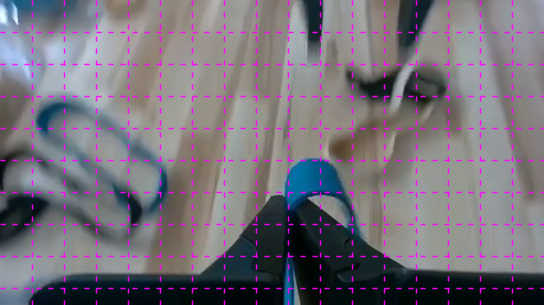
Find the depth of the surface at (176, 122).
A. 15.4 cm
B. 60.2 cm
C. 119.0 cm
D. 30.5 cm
D.
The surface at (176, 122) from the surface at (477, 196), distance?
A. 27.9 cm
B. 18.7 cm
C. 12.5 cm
A.
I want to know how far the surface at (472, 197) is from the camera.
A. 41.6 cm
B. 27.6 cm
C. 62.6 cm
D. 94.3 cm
B.
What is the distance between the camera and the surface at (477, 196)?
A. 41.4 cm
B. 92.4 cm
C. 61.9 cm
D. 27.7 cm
D.
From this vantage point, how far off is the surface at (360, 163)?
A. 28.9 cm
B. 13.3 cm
A.
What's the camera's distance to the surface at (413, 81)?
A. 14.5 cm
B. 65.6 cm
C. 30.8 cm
C.
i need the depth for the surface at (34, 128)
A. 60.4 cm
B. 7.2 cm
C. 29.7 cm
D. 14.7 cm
C.
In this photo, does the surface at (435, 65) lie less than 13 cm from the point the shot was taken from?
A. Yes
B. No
B.
